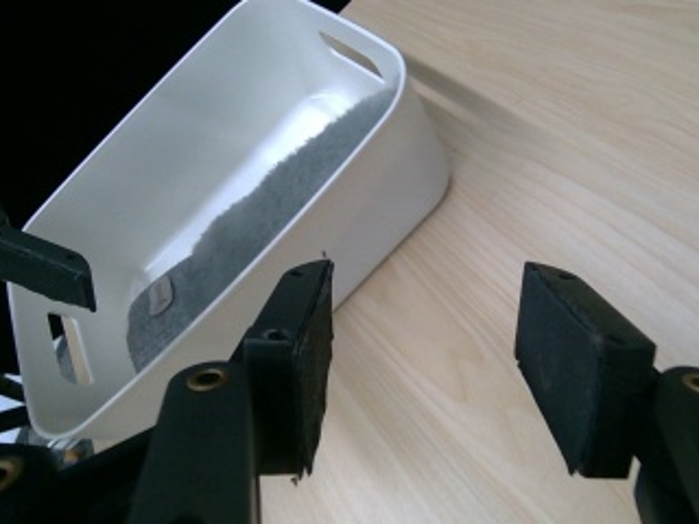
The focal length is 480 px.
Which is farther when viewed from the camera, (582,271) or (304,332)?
(582,271)

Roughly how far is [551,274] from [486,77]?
285 mm

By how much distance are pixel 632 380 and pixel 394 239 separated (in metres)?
0.231

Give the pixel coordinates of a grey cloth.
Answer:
(245,230)

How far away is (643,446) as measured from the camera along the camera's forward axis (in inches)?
2.68

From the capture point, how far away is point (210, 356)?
251mm

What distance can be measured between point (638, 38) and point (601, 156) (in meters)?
0.090

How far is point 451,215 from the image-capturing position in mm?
300

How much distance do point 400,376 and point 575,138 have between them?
177 mm

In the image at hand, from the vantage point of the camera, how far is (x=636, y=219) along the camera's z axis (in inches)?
9.49

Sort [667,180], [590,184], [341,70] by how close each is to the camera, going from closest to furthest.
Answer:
[667,180], [590,184], [341,70]

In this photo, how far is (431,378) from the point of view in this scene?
0.261 m

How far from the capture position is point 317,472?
0.891 ft

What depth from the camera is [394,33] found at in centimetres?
40.7

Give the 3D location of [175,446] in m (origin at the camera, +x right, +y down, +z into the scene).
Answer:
(-0.020, 0.022, 0.057)

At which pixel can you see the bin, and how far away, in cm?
(374, 164), 23.8 cm

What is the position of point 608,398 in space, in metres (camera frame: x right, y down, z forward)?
(0.039, 0.020, 0.068)

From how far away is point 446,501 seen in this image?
23.1 cm

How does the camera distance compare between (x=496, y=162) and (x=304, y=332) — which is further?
(x=496, y=162)
